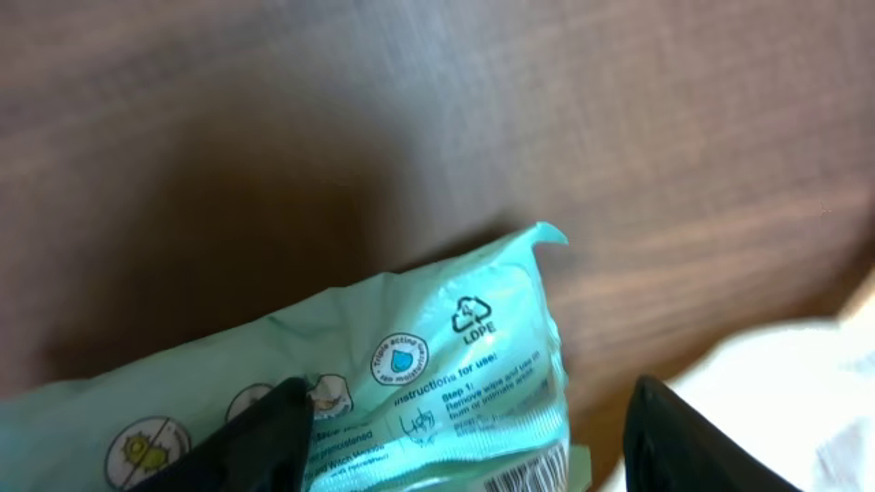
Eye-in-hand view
**Question:** Shift needed to aim at the soft green-and-white plastic tissue pack, excluding any forward motion? Answer in metres.
**Answer:** 0.003 left, 0.012 up

**Question:** Need depth of the soft green-and-white plastic tissue pack from the camera. Answer in metres. Number only.
**Answer:** 0.094

